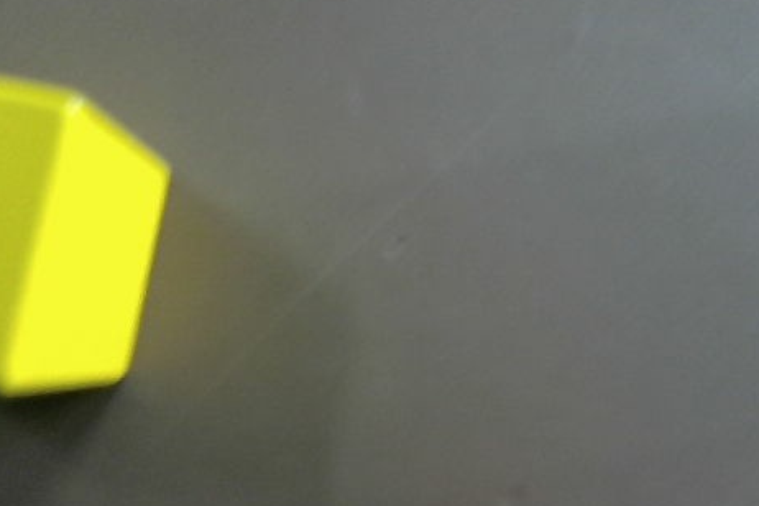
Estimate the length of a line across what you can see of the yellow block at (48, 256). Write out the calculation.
Physical span ~ 5.3 cm
Edges: (48, 86), (48, 391)
Apparent span = 391 - 86 = 305 px
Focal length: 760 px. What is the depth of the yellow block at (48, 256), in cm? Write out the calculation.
Depth = focal length * physical span / apparent span = 760 * 5.3 / 305 = 13.2 cm
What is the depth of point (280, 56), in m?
0.18
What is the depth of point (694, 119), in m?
0.18
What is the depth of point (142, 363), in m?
0.17
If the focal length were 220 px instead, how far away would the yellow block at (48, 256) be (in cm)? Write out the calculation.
Depth = focal length * physical span / apparent span = 220 * 5.3 / 305 = 3.8 cm
